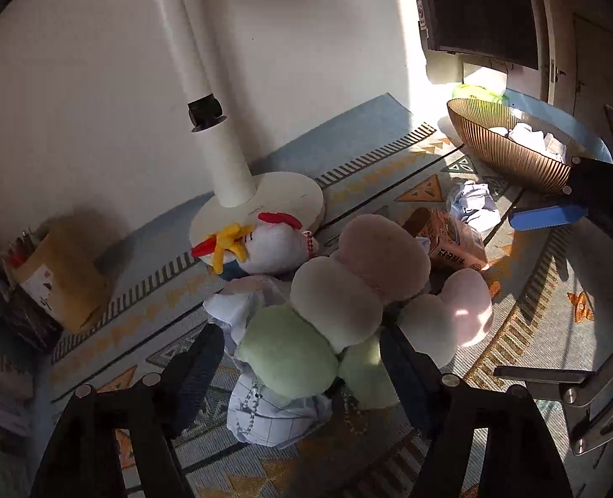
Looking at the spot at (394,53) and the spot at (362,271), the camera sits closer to the spot at (362,271).
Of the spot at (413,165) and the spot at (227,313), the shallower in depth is the spot at (227,313).
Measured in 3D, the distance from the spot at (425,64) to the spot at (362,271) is 55.0 cm.
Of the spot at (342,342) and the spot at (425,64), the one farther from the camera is the spot at (425,64).
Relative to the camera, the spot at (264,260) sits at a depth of 16.5 cm.
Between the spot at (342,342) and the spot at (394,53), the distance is 50.2 cm.
